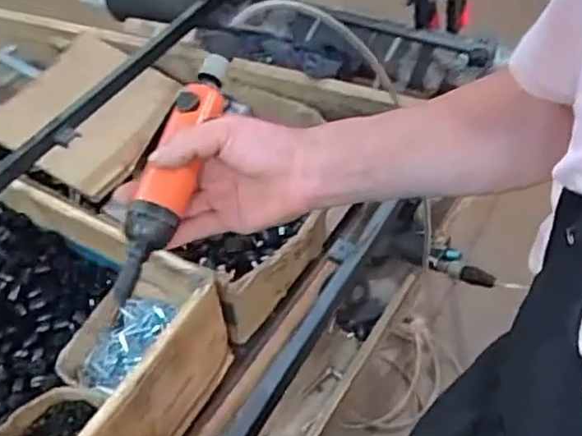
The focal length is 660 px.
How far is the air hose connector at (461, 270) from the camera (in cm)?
91.7
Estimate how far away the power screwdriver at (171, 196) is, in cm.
52.6
